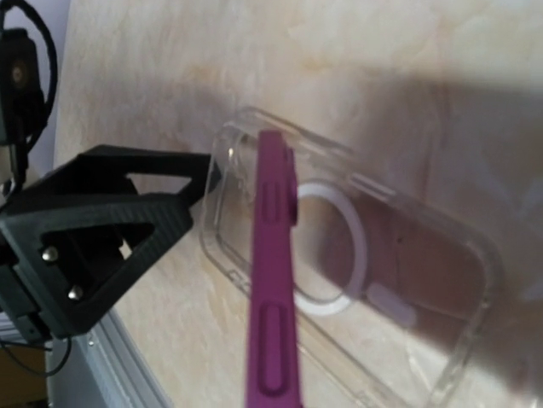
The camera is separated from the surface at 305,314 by 18.6 cm.
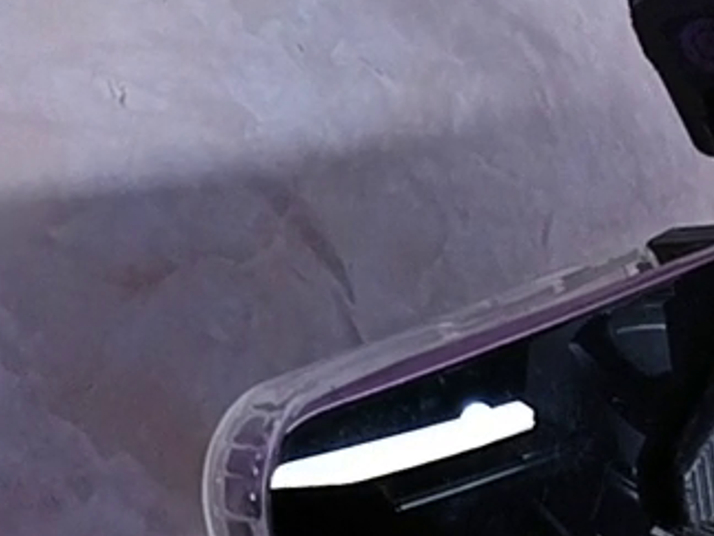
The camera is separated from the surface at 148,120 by 19.6 cm.
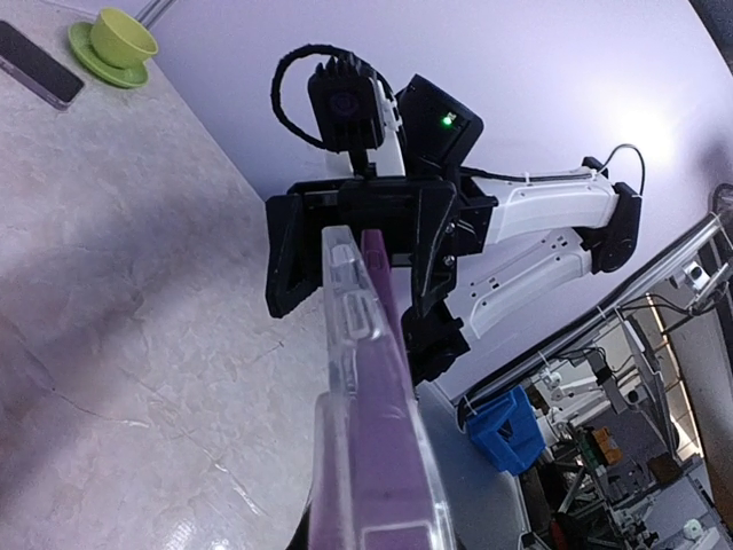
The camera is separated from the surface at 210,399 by 29.4 cm.
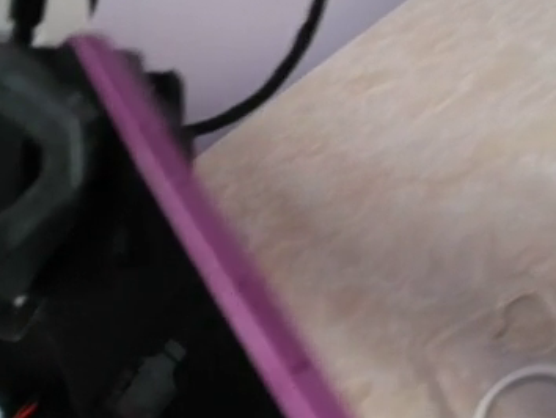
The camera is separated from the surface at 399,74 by 63.8 cm.
